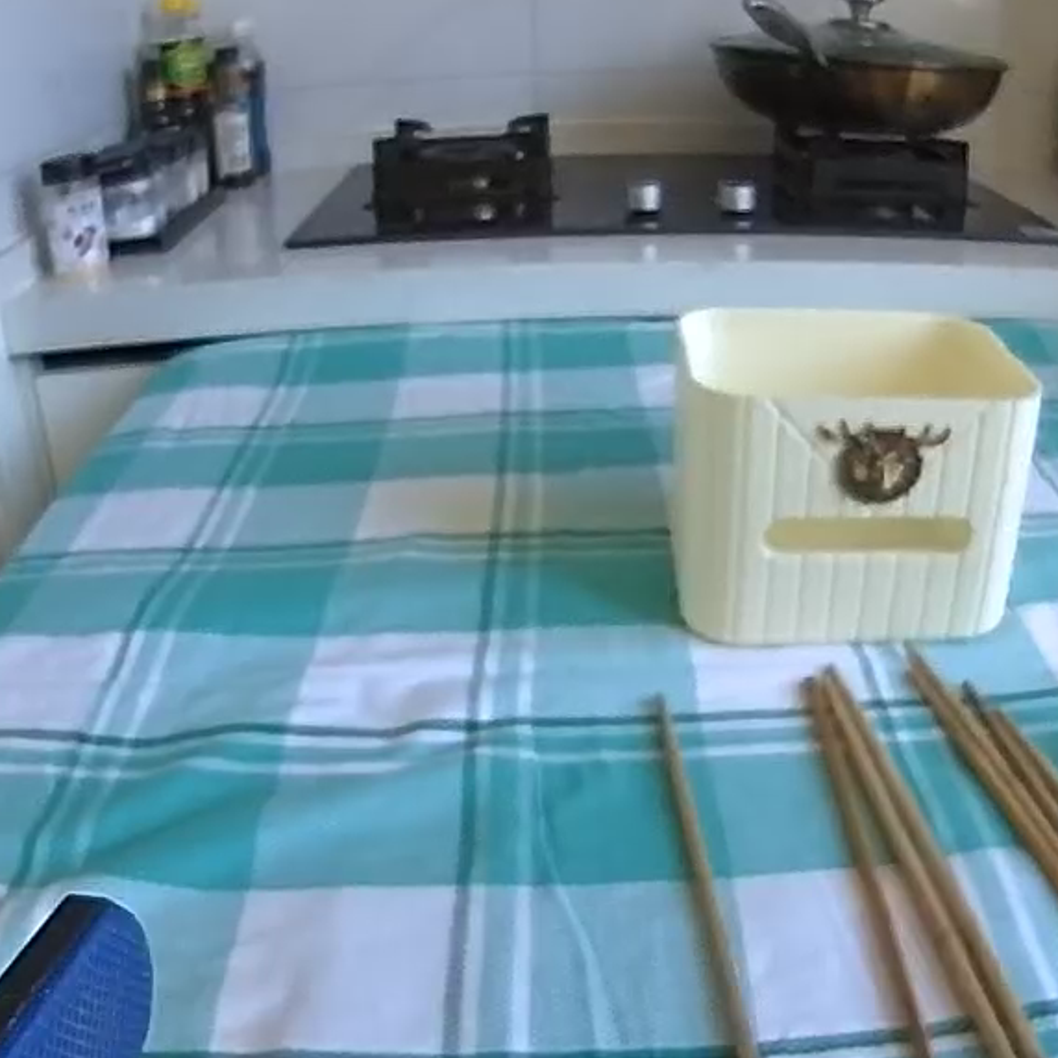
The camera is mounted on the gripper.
**Question:** Edge to edge, how wide is the cream utensil holder at pixel [848, 481]?
**Answer:** Roughly 0.16 m.

**Question:** distance from the brown chopstick at pixel [705, 890] to the cream utensil holder at pixel [848, 481]?
**Answer:** Roughly 0.19 m.

**Question:** Does the cream utensil holder at pixel [848, 481] or the brown chopstick at pixel [705, 890] sit farther from the camera?
**Answer:** The cream utensil holder.

